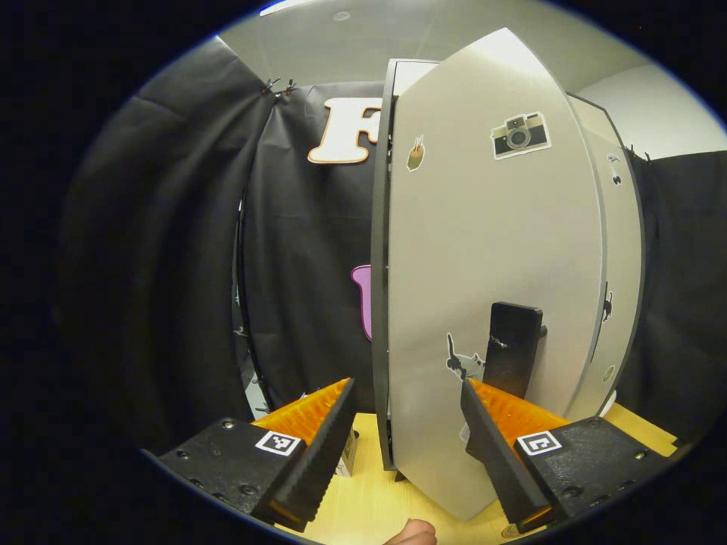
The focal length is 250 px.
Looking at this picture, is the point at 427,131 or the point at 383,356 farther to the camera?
the point at 383,356

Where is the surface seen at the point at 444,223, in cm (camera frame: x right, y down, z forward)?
(7.5, -5.2, 21.2)

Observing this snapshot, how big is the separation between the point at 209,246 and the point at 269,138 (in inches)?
16.18

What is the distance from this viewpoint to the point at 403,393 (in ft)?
0.953

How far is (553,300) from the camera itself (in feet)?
0.378

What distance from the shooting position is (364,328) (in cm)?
67.0

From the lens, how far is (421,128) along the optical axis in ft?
0.779

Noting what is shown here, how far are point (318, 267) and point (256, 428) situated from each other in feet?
1.973

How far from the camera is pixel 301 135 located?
625 millimetres

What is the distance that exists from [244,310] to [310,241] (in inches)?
11.78

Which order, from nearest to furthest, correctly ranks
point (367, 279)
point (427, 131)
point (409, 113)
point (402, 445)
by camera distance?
point (427, 131) < point (409, 113) < point (402, 445) < point (367, 279)

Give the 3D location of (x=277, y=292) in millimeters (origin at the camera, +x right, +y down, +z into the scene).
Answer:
(-251, 64, 669)

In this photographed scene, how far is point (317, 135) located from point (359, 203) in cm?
29.2

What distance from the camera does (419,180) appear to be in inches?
9.58

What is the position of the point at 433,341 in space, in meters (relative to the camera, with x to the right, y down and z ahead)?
(0.070, 0.081, 0.232)

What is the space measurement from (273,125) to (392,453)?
1.046 meters

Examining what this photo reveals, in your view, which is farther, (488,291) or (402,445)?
(402,445)

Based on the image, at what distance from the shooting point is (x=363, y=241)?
646 mm

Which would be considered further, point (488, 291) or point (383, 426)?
point (383, 426)

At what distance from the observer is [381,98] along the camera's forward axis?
577mm

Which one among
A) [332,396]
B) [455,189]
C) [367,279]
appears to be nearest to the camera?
[332,396]

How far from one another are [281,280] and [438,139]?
58.3 centimetres

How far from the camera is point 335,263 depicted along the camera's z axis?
0.661 meters
